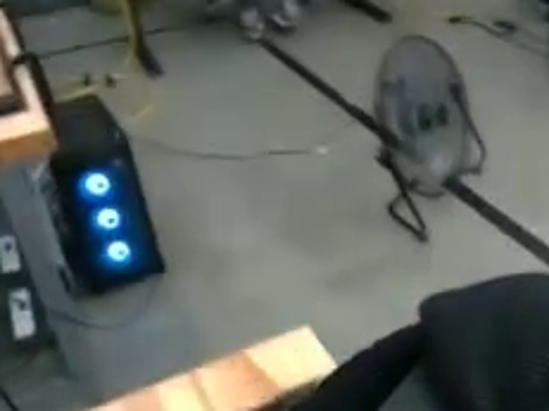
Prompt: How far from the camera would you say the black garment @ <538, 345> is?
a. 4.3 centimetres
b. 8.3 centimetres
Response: b

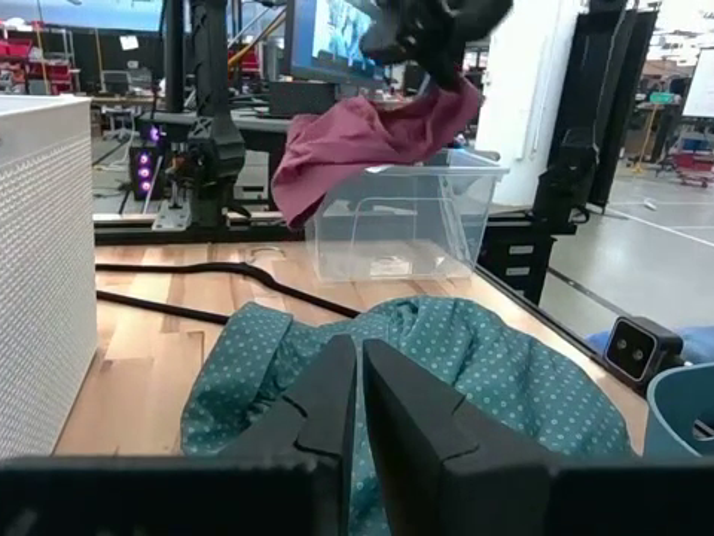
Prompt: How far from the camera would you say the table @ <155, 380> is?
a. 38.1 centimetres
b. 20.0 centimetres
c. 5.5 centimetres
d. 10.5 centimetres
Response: a

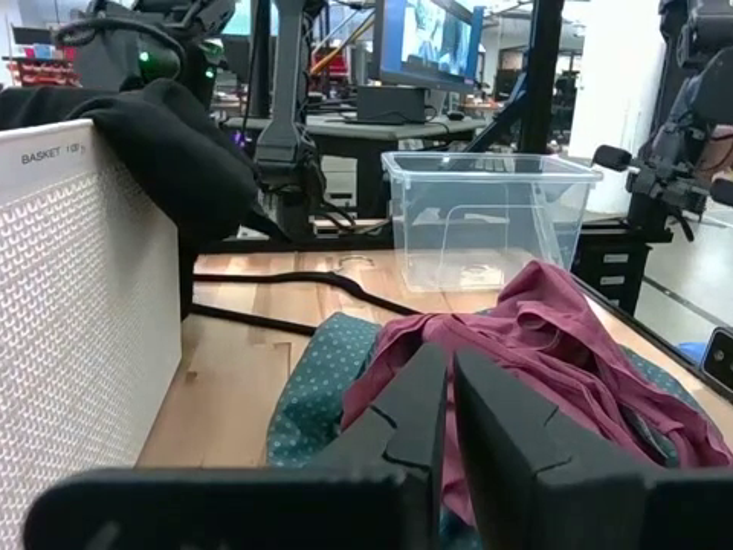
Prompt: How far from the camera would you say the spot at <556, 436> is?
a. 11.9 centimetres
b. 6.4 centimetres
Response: b

